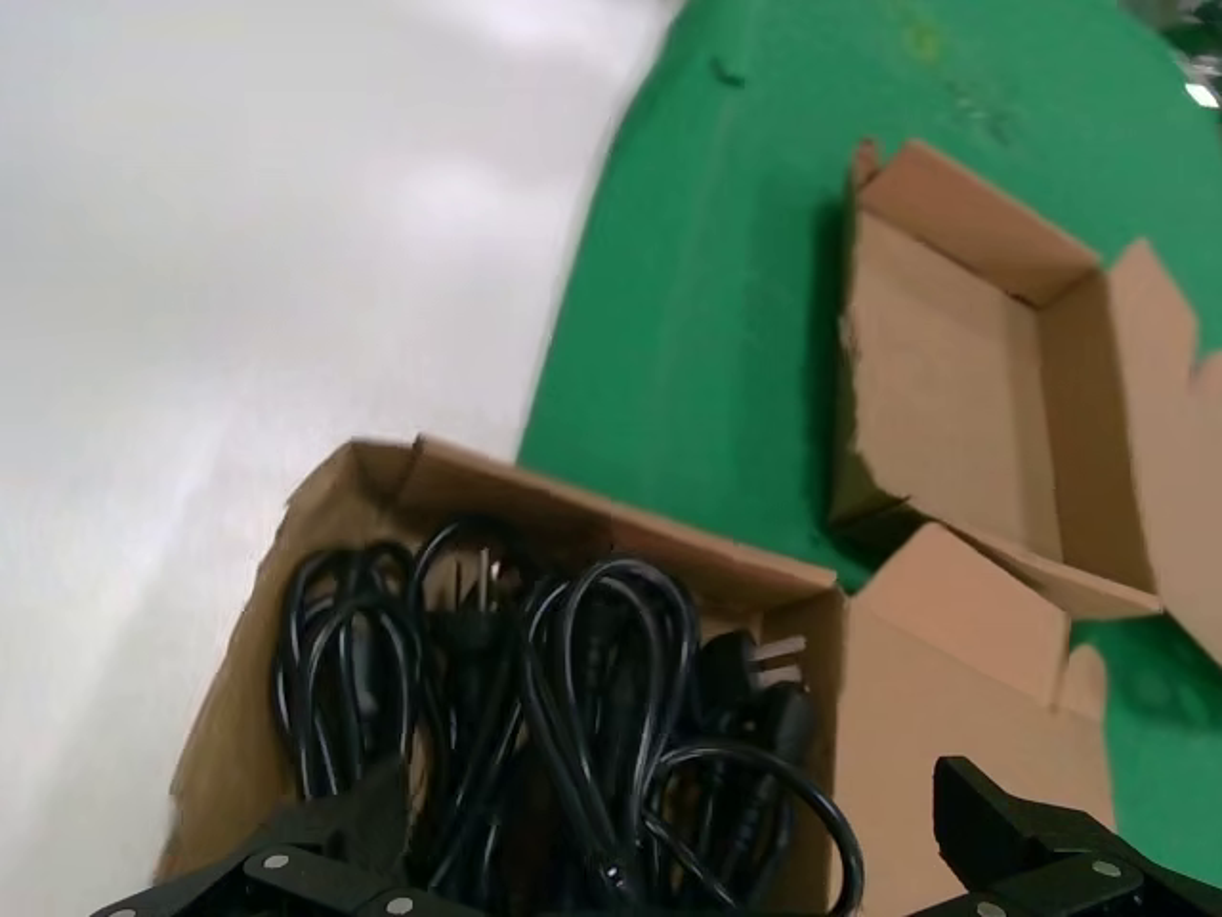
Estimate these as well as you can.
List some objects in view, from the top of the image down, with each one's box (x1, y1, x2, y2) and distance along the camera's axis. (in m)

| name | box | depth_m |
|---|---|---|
| open cardboard box | [831, 141, 1222, 661] | 0.501 |
| open cardboard box | [160, 439, 1109, 915] | 0.343 |

